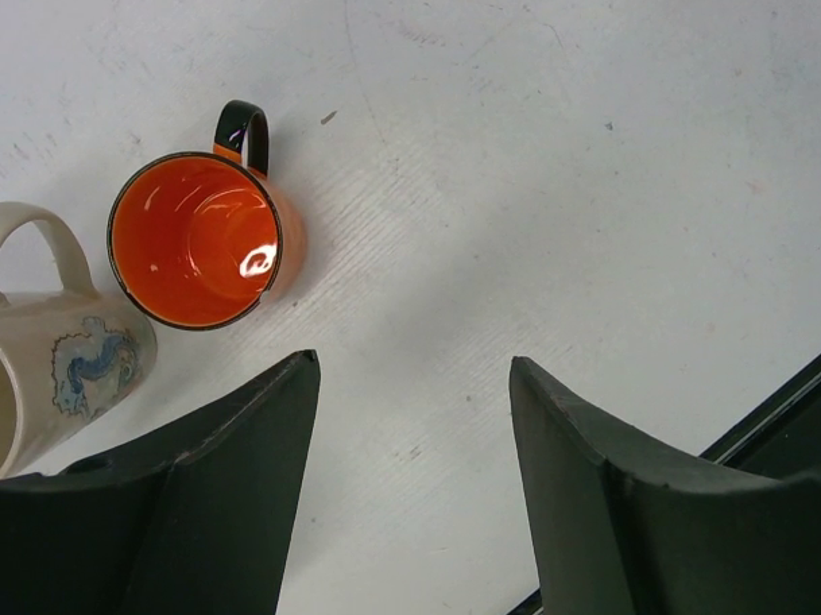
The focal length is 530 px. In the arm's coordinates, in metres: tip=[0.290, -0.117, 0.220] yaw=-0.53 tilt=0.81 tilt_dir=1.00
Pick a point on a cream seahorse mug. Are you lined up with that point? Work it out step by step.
Cream seahorse mug: pixel (76, 345)
Where the gripper would land if lowered straight down: (411, 308)
Gap right in the picture ~ -0.165 m
Gap up in the picture ~ -0.012 m
Picture right, in the arm's axes = (cos(yaw), sin(yaw)) = (cos(-0.53), sin(-0.53)) = (0.863, -0.506)
Picture up, in the arm's axes = (-sin(yaw), cos(yaw)) = (0.506, 0.863)
Move = gap right * picture right + gap up * picture up = -0.165 * (0.863, -0.506) + (-0.012) * (0.506, 0.863) = (-0.148, 0.073) m
Goal = tip + move = (0.290, -0.117) + (-0.148, 0.073) = (0.142, -0.044) m
Distance to move = sqrt((-0.148)**2 + 0.073**2) = 0.165 m
Lined up (within 0.02 m)? 0.165 >= 0.02, so no
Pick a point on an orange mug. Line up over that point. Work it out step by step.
Orange mug: pixel (208, 242)
Where the gripper would land if lowered straight down: (411, 308)
Gap right in the picture ~ -0.131 m
Gap up in the picture ~ 0.043 m
Picture right, in the arm's axes = (cos(yaw), sin(yaw)) = (cos(-0.53), sin(-0.53)) = (0.863, -0.506)
Picture up, in the arm's axes = (-sin(yaw), cos(yaw)) = (0.506, 0.863)
Move = gap right * picture right + gap up * picture up = -0.131 * (0.863, -0.506) + 0.043 * (0.506, 0.863) = (-0.091, 0.103) m
Goal = tip + move = (0.290, -0.117) + (-0.091, 0.103) = (0.199, -0.014) m
Distance to move = sqrt((-0.091)**2 + 0.103**2) = 0.137 m
Lined up already (within 0.02 m)? 0.137 >= 0.02, so no
